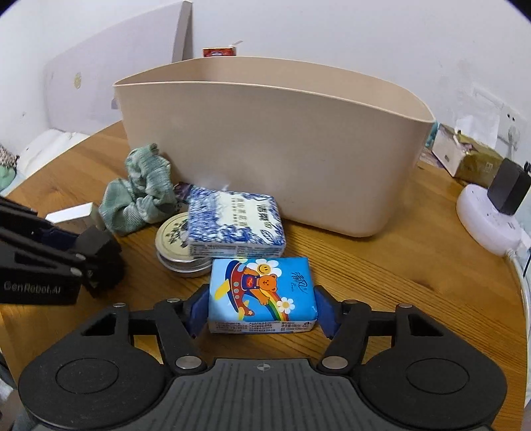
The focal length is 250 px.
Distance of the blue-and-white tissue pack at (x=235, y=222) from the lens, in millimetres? Around 161 mm
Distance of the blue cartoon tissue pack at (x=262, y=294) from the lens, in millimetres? Around 145 mm
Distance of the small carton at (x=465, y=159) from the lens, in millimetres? Around 290 mm
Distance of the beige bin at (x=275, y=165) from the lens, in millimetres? Around 173 mm
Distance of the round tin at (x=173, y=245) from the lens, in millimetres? Around 172 mm
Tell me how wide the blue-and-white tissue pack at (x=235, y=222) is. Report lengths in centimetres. Around 6.5 cm
